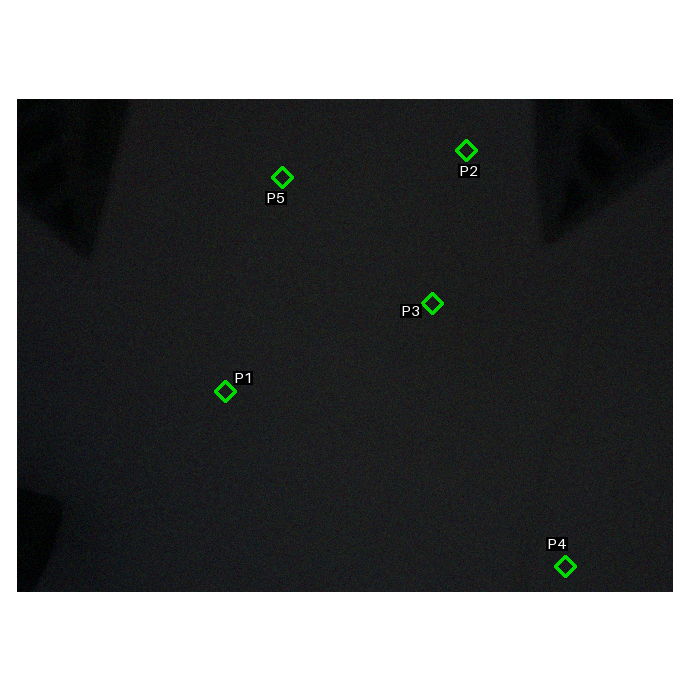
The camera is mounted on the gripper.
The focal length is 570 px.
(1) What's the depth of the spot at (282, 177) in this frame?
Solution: 8.8 inches
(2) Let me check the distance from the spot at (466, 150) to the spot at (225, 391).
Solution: 5.3 inches
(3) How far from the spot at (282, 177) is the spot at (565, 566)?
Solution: 6.9 inches
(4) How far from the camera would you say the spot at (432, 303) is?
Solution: 8.5 inches
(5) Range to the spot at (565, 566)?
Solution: 7.8 inches
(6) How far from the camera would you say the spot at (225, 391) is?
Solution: 8.1 inches
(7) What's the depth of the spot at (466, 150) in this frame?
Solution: 9.1 inches
